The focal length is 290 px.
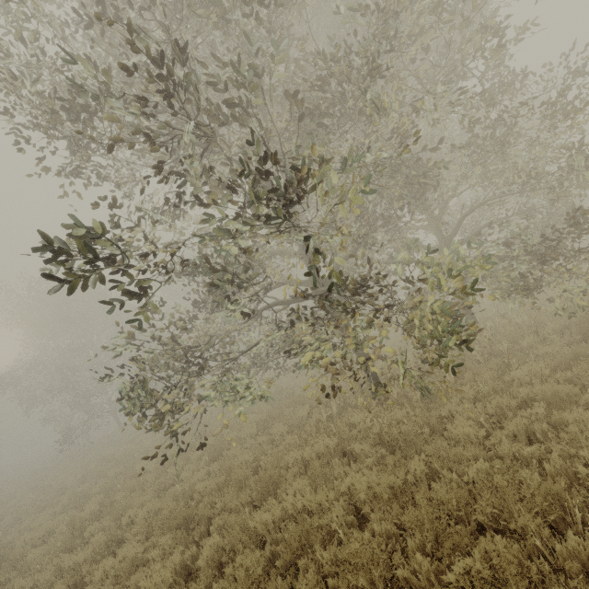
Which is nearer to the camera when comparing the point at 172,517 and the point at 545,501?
the point at 545,501

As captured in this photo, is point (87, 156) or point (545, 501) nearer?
point (545, 501)

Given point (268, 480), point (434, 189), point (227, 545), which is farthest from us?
point (434, 189)

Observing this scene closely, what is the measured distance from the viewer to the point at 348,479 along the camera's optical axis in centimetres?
570

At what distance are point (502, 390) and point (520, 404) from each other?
0.39 metres

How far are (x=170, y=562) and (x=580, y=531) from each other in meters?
6.67

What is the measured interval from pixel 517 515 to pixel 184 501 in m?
8.34

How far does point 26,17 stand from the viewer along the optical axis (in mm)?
4496

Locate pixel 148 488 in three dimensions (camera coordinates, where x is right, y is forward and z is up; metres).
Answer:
(-5.32, 10.73, -7.06)

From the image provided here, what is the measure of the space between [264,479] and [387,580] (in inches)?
144

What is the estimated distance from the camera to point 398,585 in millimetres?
3912

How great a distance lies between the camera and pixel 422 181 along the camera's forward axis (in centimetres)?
827

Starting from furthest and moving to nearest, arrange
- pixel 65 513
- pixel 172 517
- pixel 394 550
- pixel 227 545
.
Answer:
1. pixel 65 513
2. pixel 172 517
3. pixel 227 545
4. pixel 394 550

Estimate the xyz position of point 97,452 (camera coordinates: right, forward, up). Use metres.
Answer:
(-15.27, 22.78, -12.21)

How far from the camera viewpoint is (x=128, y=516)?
856cm

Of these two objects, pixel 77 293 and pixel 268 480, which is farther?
pixel 77 293

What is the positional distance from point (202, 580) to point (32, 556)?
25.9ft

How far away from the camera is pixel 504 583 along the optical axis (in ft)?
10.4

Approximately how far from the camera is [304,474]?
7070 millimetres

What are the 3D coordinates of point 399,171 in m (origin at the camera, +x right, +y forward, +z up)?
(2.87, 8.02, 3.34)

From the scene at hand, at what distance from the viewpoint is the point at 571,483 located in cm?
419

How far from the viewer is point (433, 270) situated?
4.42 meters

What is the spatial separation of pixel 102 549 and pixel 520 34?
1653 cm
